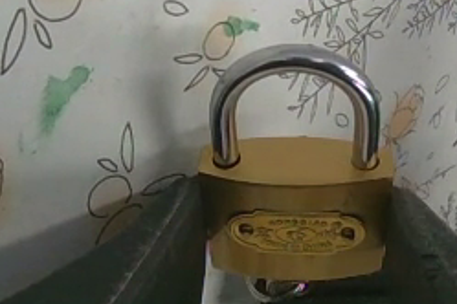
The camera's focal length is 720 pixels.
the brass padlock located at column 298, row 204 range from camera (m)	0.132
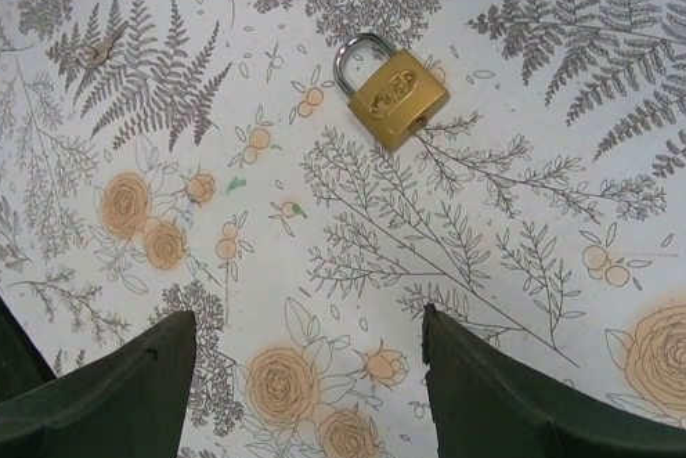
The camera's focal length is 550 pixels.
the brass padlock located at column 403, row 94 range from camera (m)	0.240
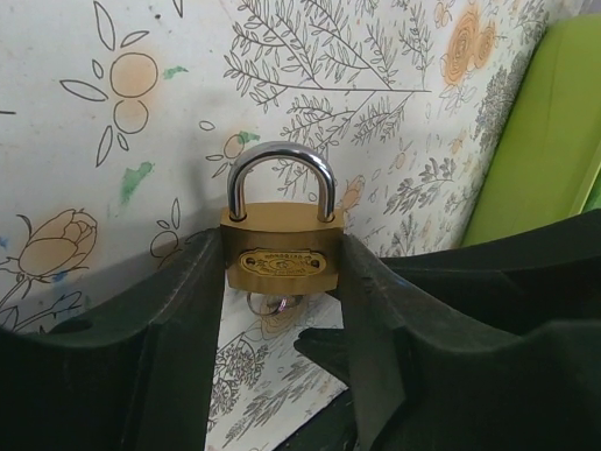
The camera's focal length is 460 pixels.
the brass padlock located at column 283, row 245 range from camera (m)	0.133
